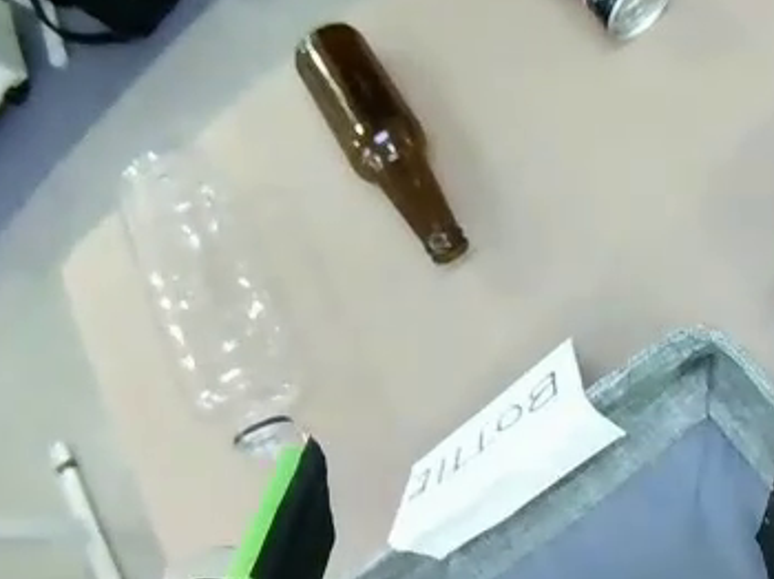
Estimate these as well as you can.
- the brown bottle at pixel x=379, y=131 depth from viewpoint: 50.8 cm.
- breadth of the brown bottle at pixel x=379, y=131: 5.2 cm.
